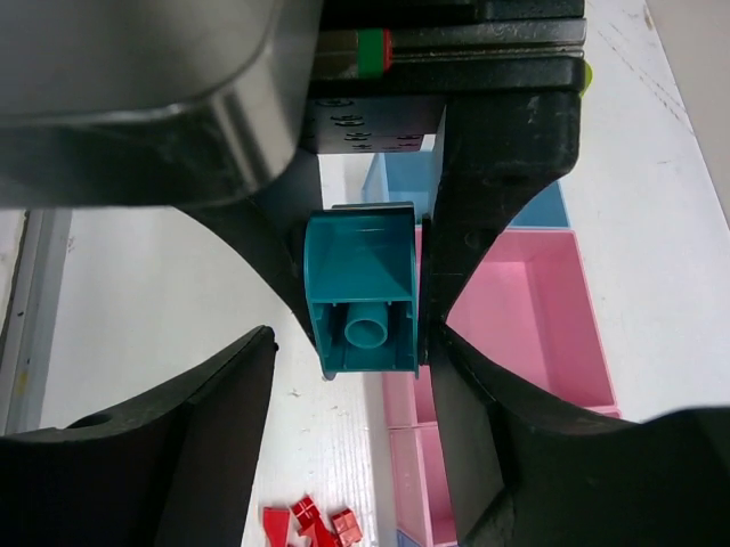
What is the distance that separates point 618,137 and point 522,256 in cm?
23.6

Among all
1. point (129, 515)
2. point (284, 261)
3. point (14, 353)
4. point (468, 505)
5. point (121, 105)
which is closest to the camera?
point (121, 105)

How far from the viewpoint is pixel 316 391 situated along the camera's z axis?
0.368 metres

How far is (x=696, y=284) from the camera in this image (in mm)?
487

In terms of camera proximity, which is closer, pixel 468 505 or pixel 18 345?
pixel 468 505

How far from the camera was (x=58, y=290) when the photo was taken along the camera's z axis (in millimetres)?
352

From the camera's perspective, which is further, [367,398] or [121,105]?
[367,398]

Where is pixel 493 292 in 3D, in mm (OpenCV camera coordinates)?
(120, 15, 428)

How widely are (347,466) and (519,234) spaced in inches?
9.30

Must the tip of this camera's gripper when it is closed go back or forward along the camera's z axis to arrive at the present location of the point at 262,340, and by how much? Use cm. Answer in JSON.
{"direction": "back", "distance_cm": 1.8}

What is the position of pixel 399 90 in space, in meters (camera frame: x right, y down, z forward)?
(0.006, -0.032, 0.076)

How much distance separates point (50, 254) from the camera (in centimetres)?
36.0

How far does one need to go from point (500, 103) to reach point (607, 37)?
664mm

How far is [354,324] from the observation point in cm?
14.5

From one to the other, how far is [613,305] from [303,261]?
42.4cm

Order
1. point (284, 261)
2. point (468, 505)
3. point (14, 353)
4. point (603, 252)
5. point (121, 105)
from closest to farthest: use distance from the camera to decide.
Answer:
point (121, 105), point (468, 505), point (284, 261), point (14, 353), point (603, 252)

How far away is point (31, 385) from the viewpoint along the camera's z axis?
0.327 m

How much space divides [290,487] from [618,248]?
405mm

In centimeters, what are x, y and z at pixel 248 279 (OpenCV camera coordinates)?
(-10.2, 0.3, 38.6)

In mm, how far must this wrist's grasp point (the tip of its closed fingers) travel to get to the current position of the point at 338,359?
11

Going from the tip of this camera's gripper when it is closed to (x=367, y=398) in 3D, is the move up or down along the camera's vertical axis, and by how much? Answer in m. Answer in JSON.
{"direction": "down", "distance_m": 0.082}

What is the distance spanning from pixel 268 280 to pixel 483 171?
7.7 centimetres

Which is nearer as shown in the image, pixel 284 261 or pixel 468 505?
pixel 468 505

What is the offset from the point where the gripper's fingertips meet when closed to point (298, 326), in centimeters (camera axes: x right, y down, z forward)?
(-5.3, 2.3, 23.3)

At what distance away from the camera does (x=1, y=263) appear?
34.8 cm

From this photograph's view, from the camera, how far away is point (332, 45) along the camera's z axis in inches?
2.98

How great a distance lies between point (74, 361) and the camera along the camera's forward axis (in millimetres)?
338
